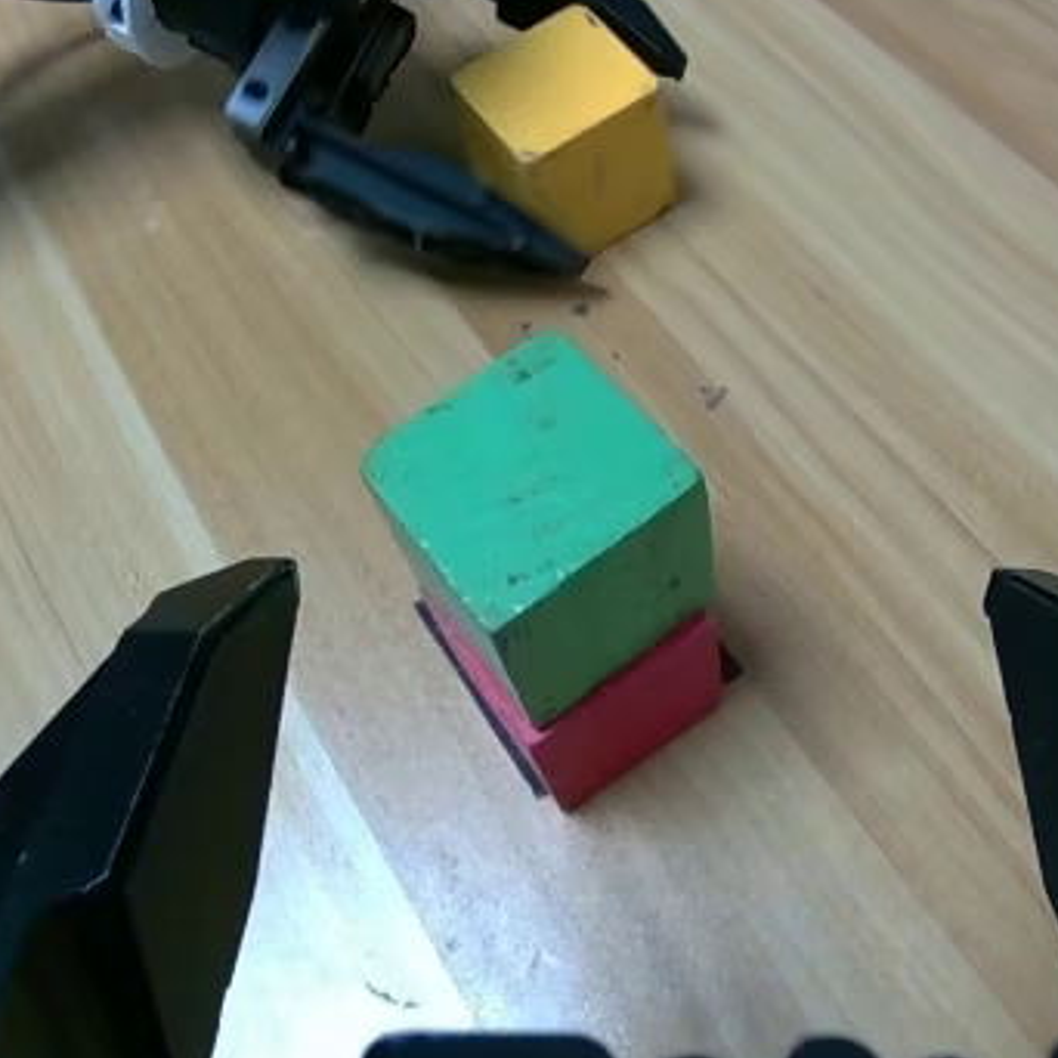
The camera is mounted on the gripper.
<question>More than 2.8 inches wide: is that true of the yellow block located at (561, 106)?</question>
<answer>no</answer>
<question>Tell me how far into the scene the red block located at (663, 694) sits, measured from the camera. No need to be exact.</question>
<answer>9 inches</answer>
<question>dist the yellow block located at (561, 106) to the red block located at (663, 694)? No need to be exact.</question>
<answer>6 inches</answer>
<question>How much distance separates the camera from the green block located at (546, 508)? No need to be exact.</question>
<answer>7 inches</answer>
